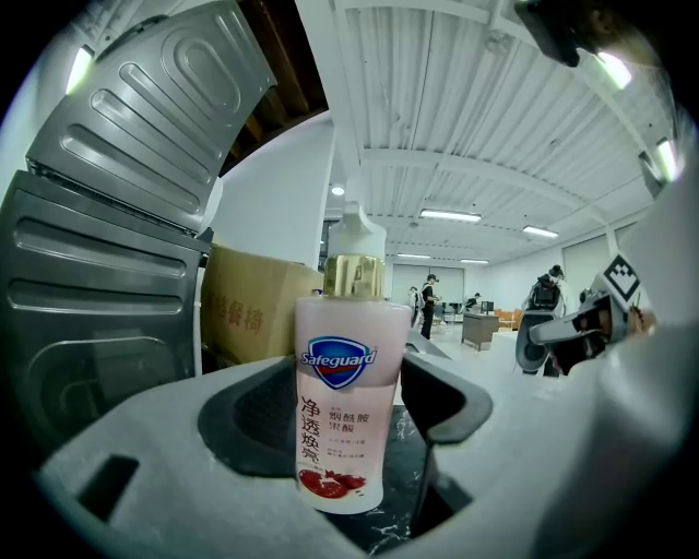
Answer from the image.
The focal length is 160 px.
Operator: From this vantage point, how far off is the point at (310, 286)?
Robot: Roughly 0.569 meters from the viewpoint.
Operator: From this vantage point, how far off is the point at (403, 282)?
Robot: Roughly 5.451 meters from the viewpoint.
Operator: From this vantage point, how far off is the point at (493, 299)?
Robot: Roughly 4.404 meters from the viewpoint.
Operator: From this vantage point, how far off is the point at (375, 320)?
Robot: Roughly 0.092 meters from the viewpoint.
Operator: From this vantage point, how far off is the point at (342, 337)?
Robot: Roughly 0.090 meters from the viewpoint.
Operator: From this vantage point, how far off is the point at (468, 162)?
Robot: Roughly 1.660 meters from the viewpoint.
